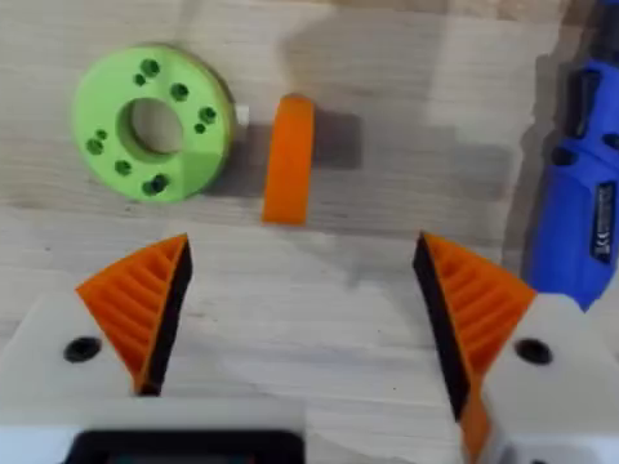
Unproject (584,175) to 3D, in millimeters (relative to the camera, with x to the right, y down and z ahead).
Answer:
(145, -30, 253)

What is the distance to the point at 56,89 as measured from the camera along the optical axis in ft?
0.887

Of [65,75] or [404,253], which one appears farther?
[404,253]

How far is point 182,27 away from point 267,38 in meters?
0.047

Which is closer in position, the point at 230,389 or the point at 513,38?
the point at 513,38

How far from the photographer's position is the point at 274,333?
0.347 m

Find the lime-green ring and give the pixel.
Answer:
(152, 125)

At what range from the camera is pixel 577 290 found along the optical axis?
0.280 meters

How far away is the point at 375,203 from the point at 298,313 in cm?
10.0

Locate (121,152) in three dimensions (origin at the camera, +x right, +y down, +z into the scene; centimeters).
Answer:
(-10.7, -4.5, 26.5)

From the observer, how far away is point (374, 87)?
271 mm

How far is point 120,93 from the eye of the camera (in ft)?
0.826

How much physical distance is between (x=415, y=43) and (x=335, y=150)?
0.243ft

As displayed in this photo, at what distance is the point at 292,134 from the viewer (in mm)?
224

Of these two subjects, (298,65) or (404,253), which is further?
(404,253)

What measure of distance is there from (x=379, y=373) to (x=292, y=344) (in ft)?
0.236

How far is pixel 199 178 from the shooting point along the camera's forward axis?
0.272 meters

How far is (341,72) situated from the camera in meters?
0.267
